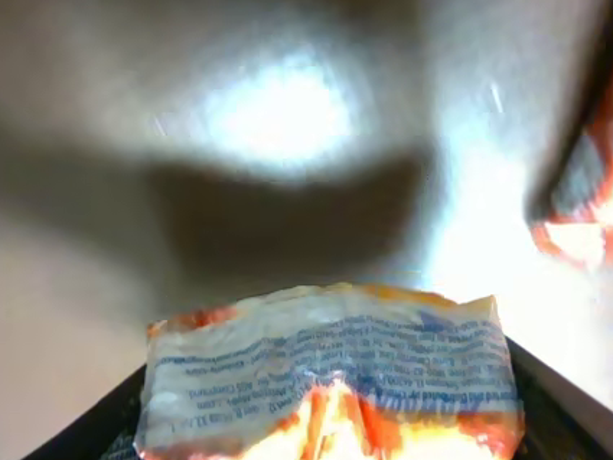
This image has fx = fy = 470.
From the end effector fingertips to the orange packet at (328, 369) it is 3.4 cm.
